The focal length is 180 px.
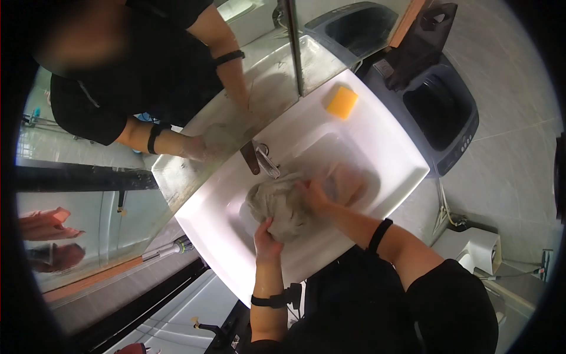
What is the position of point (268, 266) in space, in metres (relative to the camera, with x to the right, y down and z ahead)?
(-0.056, 0.211, 0.392)

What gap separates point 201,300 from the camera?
72.3cm

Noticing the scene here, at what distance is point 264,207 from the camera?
41.6 centimetres

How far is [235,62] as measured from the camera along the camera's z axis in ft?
1.38

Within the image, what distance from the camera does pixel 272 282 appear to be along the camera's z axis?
1.242 ft

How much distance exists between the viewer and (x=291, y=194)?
571 mm

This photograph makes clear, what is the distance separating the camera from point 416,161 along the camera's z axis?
0.50m

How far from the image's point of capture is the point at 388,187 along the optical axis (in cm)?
52.6

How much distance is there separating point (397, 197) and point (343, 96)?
1.220 ft

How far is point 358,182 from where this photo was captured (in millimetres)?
587

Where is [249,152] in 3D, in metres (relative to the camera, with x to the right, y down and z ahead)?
(-0.095, -0.055, 0.388)

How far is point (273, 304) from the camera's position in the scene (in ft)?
1.16

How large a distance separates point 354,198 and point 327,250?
19.9 centimetres

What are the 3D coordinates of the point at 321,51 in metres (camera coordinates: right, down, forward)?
(0.104, -0.454, 0.533)

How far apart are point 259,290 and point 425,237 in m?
1.67
